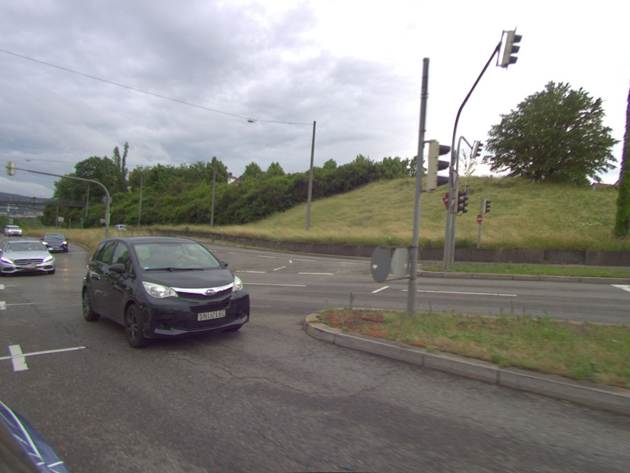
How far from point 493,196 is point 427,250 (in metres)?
11.9

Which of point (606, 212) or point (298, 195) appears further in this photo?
point (298, 195)

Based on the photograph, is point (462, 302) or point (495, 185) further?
point (495, 185)

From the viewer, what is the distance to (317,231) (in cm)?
3820

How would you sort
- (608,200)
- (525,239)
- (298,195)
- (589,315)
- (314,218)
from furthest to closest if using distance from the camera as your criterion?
(298,195)
(314,218)
(608,200)
(525,239)
(589,315)

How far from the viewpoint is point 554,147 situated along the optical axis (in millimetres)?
35239

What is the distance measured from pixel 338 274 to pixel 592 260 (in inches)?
601

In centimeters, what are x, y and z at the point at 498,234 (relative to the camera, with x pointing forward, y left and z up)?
(2584, -1232, 11)

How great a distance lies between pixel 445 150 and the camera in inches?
259

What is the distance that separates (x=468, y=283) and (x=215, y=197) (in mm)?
58012

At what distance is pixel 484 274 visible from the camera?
13957 millimetres

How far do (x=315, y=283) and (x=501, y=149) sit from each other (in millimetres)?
35691

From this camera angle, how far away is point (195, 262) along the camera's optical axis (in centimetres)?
745

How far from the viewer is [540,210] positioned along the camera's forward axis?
28.9 m

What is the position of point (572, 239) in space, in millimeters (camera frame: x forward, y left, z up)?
(22365, -15133, -200)

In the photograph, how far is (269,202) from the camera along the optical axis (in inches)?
2134

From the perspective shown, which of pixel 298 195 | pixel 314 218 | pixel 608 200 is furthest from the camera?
pixel 298 195

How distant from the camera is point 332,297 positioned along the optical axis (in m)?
10.5

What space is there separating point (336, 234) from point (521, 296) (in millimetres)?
24584

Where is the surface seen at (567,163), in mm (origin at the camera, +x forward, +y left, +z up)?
(41756, -27694, 7769)

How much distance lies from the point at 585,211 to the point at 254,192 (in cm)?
4100

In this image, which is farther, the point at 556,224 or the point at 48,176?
the point at 48,176

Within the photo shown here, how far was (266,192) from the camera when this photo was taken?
55.4 meters
